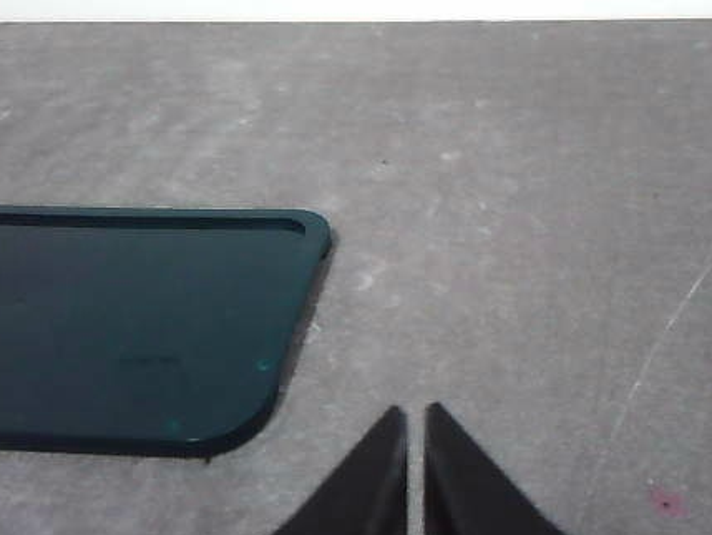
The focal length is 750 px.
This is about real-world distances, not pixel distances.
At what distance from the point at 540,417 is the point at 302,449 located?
89mm

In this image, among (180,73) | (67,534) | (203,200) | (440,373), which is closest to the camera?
(67,534)

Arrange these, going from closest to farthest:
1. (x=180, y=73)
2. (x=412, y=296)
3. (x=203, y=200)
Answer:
(x=412, y=296)
(x=203, y=200)
(x=180, y=73)

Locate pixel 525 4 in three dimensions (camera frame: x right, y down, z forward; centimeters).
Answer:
(15.2, -23.7, 66.0)

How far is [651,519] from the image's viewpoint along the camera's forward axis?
0.778 feet

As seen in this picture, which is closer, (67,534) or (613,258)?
(67,534)

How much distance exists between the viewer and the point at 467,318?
32.9cm

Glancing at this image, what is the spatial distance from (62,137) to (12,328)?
0.711 feet

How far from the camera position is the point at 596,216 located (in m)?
0.39

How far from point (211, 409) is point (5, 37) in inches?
22.61

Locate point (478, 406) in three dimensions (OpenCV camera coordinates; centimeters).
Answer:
(4.7, 5.3, 28.5)

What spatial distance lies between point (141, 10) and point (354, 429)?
0.58m

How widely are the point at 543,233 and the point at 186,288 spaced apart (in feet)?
0.59

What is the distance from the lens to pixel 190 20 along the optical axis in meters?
0.72

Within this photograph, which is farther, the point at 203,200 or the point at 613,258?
the point at 203,200

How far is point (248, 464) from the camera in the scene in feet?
0.89

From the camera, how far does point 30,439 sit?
288 millimetres

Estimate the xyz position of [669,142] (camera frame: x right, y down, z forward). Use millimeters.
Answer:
(195, -78, 452)

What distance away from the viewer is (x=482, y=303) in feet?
1.10

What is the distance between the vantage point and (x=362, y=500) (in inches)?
3.55

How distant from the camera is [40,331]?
0.34 m

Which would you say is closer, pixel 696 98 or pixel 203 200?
pixel 203 200

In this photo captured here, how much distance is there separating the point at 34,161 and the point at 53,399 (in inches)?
9.44
